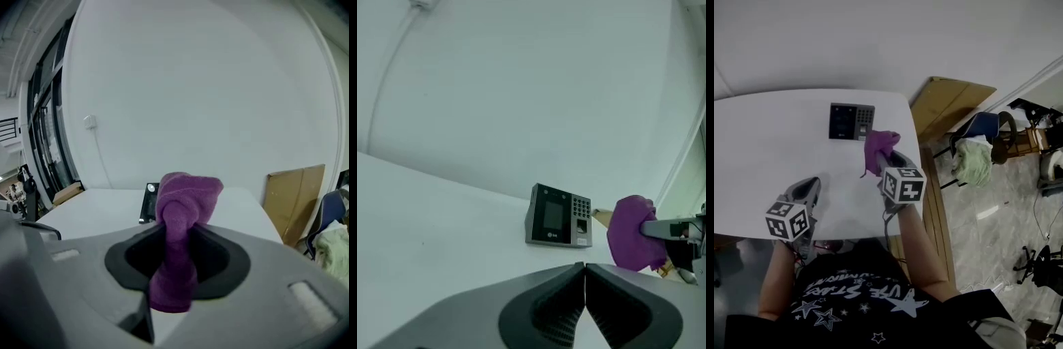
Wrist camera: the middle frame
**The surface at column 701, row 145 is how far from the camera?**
I'd say 1.497 metres.

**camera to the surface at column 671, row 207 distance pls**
Approximately 1.726 metres.

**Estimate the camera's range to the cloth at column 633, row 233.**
That's 0.211 metres.

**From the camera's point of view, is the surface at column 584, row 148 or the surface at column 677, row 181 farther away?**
The surface at column 677, row 181, by depth.

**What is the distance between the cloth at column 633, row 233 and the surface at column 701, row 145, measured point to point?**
Approximately 3.004 metres.

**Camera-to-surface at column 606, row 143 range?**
I'd estimate 0.705 metres.

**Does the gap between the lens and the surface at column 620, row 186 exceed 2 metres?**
No.

